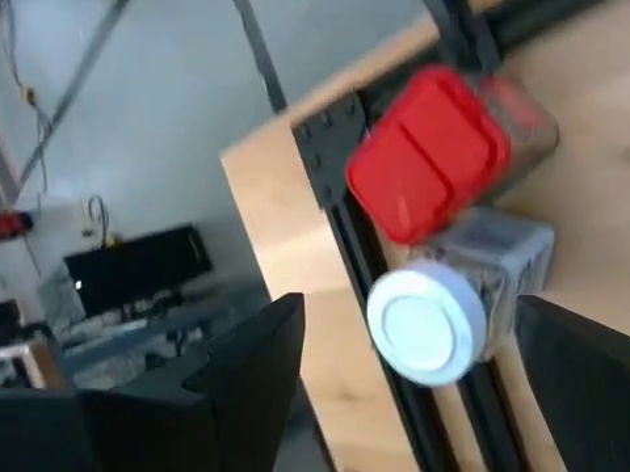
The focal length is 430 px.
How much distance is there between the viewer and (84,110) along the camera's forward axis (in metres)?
2.476

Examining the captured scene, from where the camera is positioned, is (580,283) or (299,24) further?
(299,24)

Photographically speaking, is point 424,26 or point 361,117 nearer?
point 424,26

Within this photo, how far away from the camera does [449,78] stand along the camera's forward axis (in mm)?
149

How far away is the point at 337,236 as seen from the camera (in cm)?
29.7

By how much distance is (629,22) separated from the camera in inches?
6.53

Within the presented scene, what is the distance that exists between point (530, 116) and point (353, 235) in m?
0.143

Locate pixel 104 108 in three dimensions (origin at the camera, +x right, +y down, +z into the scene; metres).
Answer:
(-1.076, -0.658, 2.301)

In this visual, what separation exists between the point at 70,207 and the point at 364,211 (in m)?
3.103

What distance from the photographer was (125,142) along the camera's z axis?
2.230 m

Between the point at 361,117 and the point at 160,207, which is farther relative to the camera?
the point at 160,207

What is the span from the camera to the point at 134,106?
2091mm

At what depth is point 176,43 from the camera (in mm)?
1762

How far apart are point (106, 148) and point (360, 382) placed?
95.58 inches

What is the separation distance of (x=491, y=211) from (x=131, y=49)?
7.086 ft

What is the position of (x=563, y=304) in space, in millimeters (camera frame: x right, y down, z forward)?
(132, 37, 213)

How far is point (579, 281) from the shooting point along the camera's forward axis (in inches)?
8.06
